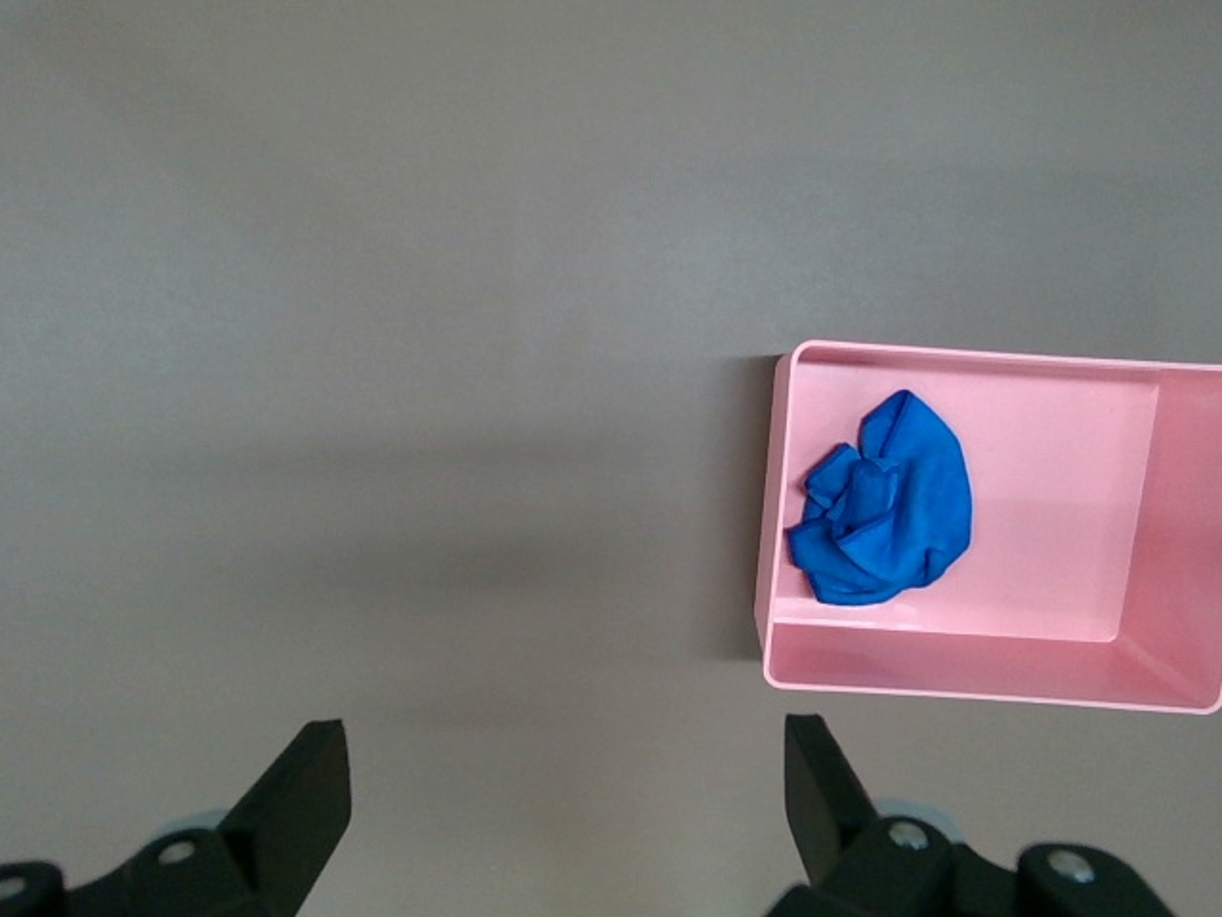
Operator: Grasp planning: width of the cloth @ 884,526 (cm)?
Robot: 16.2cm
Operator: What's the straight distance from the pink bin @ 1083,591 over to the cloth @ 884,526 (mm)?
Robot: 197mm
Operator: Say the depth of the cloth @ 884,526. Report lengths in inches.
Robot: 22.1in
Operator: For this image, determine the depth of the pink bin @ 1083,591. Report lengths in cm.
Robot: 60.7cm
